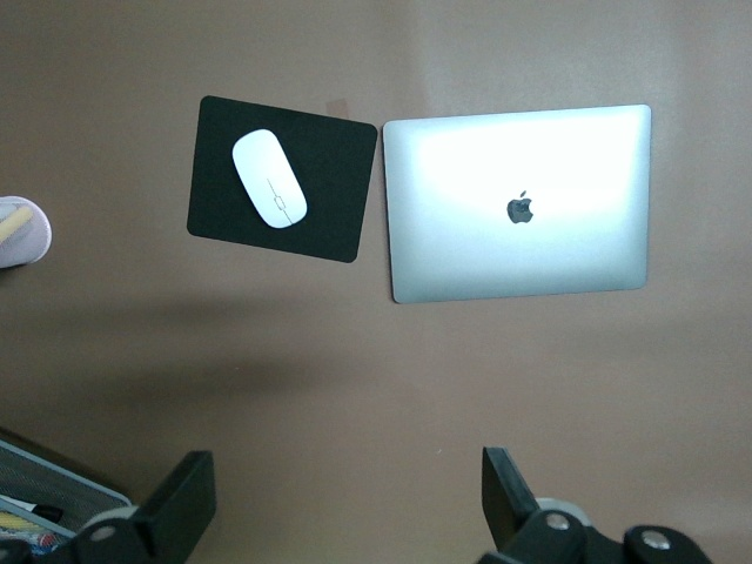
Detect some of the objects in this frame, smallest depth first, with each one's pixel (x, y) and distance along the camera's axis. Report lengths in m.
white computer mouse: [262, 166], 0.508 m
black mouse pad: [330, 158], 0.527 m
silver laptop: [557, 201], 0.528 m
gray mesh desk organizer: [25, 476], 0.565 m

